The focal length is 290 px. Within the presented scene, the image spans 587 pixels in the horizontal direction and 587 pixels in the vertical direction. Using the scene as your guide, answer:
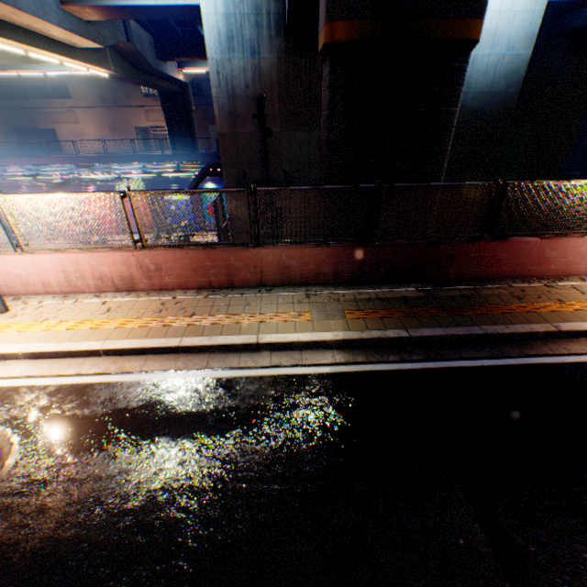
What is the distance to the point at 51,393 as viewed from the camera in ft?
15.1

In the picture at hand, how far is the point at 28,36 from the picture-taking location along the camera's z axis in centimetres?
1247

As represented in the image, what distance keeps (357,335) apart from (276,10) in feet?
49.8

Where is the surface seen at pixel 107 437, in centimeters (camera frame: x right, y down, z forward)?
(-247, 192, 391)

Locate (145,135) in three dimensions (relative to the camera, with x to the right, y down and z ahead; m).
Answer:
(-21.91, -23.40, 43.41)

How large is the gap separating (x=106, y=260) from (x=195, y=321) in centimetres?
257

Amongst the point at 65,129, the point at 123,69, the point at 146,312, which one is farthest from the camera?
the point at 65,129

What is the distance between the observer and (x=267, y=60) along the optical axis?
1363 centimetres

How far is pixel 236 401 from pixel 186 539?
1.70 metres

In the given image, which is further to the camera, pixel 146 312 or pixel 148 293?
pixel 148 293

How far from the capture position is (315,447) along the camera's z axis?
3748 millimetres

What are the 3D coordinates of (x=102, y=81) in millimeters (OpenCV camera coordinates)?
(-25961, -28824, 39844)

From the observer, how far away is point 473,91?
47.8 feet

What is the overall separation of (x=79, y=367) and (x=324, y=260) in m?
5.08

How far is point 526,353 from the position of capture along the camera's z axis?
5.16 meters

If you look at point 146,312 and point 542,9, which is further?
point 542,9

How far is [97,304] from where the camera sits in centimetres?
647

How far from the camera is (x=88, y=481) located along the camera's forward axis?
3.43 meters

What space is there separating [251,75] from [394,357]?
14884 mm

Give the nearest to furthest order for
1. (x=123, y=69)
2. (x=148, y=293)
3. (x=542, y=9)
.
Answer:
(x=148, y=293)
(x=542, y=9)
(x=123, y=69)

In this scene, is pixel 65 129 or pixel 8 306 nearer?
pixel 8 306

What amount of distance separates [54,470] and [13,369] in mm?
2577

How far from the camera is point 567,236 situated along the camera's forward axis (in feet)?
22.2
